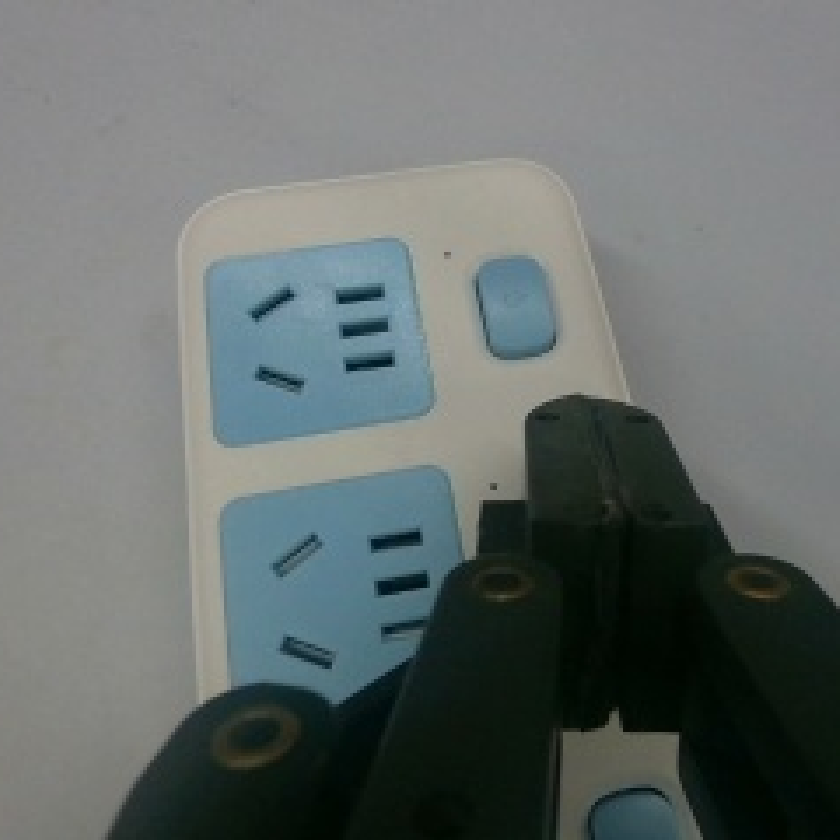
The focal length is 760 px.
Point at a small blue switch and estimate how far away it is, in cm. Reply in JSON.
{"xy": [519, 320], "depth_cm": 12.7}
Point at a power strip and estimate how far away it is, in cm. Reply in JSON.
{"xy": [393, 320], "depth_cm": 12.7}
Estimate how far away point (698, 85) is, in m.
0.190
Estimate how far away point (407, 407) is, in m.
0.121
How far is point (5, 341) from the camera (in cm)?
15.2
